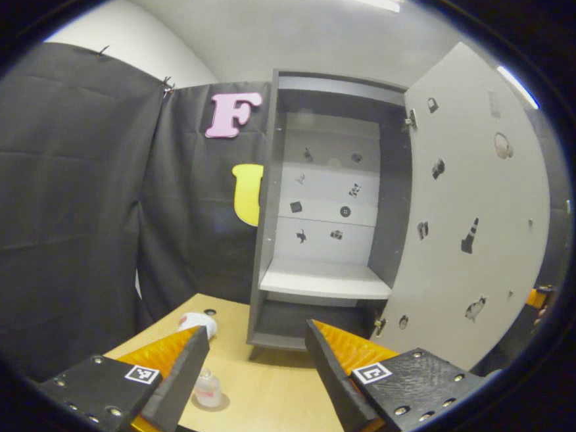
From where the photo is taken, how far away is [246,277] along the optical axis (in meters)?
1.027

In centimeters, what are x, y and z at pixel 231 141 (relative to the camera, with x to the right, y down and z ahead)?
(-29.7, -47.1, 106.3)

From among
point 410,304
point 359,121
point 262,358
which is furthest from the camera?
point 359,121

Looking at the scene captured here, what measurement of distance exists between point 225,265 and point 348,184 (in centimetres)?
75.2

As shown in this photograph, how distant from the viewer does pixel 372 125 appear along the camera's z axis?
78.0 centimetres

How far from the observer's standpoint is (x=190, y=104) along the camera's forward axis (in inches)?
42.69

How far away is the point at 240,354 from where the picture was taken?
0.601 meters

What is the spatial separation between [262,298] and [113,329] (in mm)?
1011

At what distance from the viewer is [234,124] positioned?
107.3 centimetres

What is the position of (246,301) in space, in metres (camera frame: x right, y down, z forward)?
(-0.210, 0.527, 1.034)

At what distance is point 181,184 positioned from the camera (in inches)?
41.29

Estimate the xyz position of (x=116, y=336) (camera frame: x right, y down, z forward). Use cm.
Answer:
(-97.8, 82.3, 72.2)

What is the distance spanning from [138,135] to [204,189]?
2.016ft

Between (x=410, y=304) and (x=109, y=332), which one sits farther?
(x=109, y=332)

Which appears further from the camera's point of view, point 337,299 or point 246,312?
point 246,312

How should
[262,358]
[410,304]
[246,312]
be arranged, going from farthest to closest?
[246,312]
[262,358]
[410,304]

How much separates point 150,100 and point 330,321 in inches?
68.35

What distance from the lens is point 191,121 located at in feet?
3.528

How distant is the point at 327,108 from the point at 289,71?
0.764ft

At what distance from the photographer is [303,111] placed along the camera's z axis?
75.4 cm

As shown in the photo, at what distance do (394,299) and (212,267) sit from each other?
35.54 inches

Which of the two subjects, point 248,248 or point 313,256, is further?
point 248,248

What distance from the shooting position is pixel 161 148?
105.2 centimetres
